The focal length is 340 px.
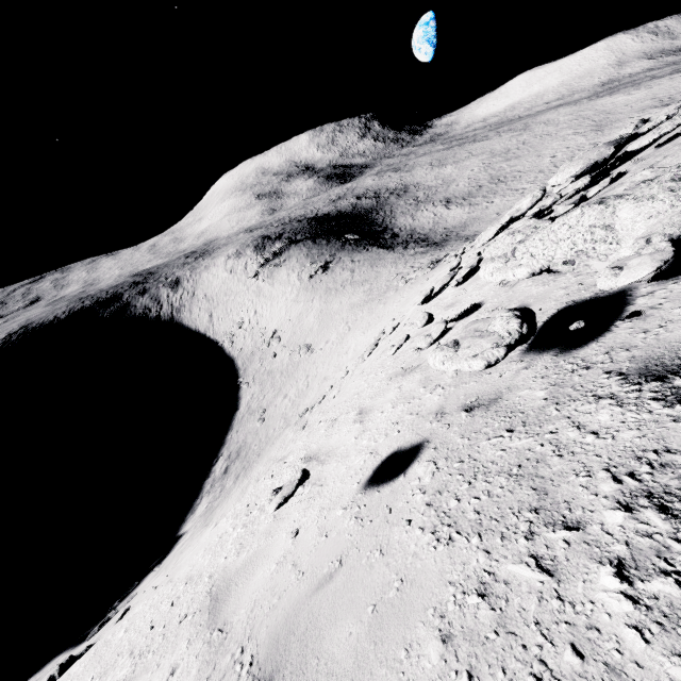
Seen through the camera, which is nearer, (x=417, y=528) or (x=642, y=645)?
(x=642, y=645)

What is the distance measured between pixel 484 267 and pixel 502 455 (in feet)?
10.6

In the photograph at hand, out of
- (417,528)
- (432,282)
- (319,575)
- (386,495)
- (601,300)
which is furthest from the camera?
(432,282)

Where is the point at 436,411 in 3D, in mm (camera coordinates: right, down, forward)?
(1069, 785, 3779)

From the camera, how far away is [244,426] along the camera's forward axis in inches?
1499

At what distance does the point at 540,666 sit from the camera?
1259mm

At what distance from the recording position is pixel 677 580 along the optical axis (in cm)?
121

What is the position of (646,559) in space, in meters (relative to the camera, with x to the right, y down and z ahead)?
(1.19, 0.85, 1.32)

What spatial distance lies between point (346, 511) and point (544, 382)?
2.11 m

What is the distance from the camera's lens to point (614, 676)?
111 cm

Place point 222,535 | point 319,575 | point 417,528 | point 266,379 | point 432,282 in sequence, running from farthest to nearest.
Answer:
point 266,379, point 432,282, point 222,535, point 319,575, point 417,528

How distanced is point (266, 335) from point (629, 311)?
53478 millimetres

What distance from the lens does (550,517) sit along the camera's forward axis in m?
1.75

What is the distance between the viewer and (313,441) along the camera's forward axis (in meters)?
6.28

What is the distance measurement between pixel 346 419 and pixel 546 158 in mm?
76271

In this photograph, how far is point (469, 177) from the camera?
75.0 meters

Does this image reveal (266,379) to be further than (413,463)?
Yes

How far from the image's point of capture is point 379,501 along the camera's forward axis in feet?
9.75

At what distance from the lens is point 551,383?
8.99 feet

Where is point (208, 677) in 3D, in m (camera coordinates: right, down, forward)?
(-0.96, 2.44, 2.47)

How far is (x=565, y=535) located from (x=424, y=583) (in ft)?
2.64

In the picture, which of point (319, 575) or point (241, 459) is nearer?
point (319, 575)

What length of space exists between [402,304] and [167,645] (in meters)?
27.7
